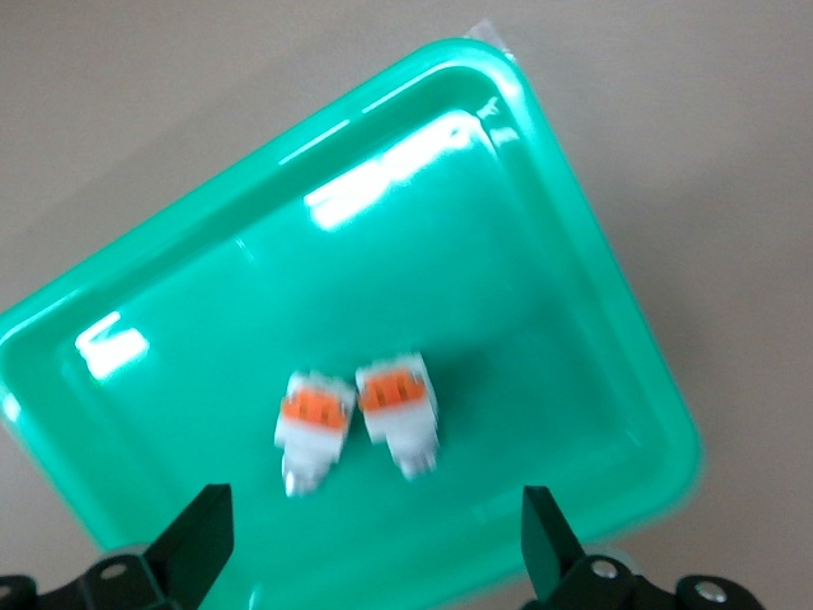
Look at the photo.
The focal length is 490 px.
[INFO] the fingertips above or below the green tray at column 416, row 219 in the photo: below
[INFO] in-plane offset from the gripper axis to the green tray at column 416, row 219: right: 1.3 centimetres; up: 10.2 centimetres
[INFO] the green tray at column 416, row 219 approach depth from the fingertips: 11.0 centimetres
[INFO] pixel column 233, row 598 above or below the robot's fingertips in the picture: below
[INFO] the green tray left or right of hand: right
